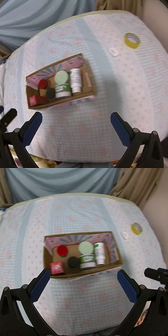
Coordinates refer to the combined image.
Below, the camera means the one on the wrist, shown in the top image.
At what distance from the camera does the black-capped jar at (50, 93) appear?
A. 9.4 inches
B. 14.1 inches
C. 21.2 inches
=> B. 14.1 inches
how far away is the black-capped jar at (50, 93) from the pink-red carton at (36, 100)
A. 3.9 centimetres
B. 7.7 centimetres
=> B. 7.7 centimetres
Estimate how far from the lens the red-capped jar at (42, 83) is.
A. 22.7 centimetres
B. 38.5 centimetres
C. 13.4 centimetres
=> B. 38.5 centimetres
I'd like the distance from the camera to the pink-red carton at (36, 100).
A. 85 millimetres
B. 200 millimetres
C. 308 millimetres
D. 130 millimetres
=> C. 308 millimetres
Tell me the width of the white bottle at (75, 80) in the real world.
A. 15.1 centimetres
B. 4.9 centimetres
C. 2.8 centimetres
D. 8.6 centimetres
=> B. 4.9 centimetres
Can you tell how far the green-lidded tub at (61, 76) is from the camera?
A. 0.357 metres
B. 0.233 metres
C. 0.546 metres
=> A. 0.357 metres
